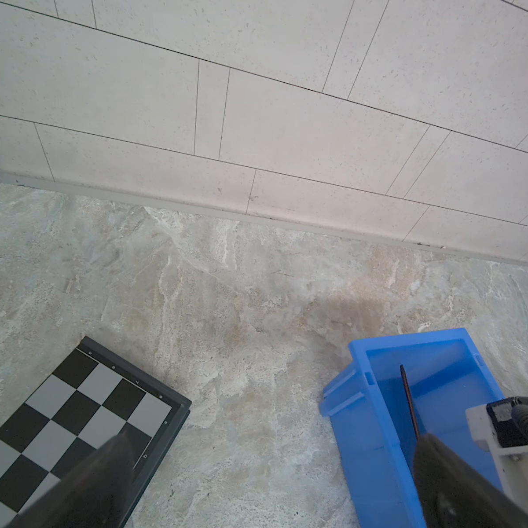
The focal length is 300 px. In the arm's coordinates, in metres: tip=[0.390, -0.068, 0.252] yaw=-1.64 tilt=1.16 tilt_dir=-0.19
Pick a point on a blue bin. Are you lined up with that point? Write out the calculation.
Blue bin: pixel (449, 375)
Going straight down, the gripper lands at: (211, 496)
Offset right in the picture ≈ 0.254 m
Offset up in the picture ≈ 0.108 m
Picture right, in the arm's axes = (cos(yaw), sin(yaw)) = (cos(-1.64), sin(-1.64)) = (-0.069, -0.998)
Picture up, in the arm's axes = (-sin(yaw), cos(yaw)) = (0.998, -0.069)
Move = offset right × picture right + offset up × picture up = 0.254 × (-0.069, -0.998) + 0.108 × (0.998, -0.069) = (0.090, -0.261) m
Goal = tip + move = (0.390, -0.068) + (0.090, -0.261) = (0.480, -0.329) m
Length of the move = √(0.090² + (-0.261)²) = 0.276 m
Lined up (within 0.02 m)? 0.276 ≥ 0.02, so no
